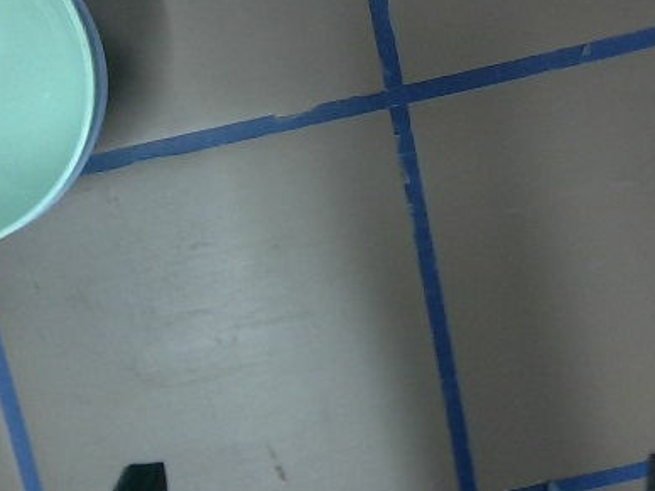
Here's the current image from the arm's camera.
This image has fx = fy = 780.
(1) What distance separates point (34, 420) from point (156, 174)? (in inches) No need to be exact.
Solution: 6
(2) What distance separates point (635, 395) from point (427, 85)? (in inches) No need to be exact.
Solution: 8
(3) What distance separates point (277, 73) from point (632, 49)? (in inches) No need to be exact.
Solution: 7
